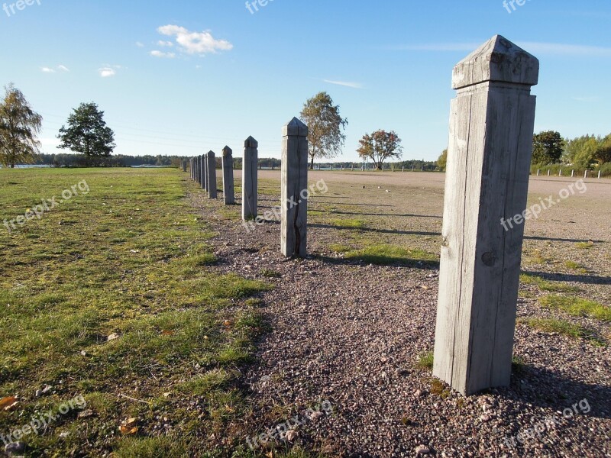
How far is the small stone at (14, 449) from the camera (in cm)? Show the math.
Edges: (3, 449), (25, 449)
Real size: about 10.7 cm
Size in pixels = 25 - 3 = 22 px
Focal length: about 400 px
Distance from the camera = focal length * real size / size in pixels = 400 * 10.7 / 22 = 194.5 cm
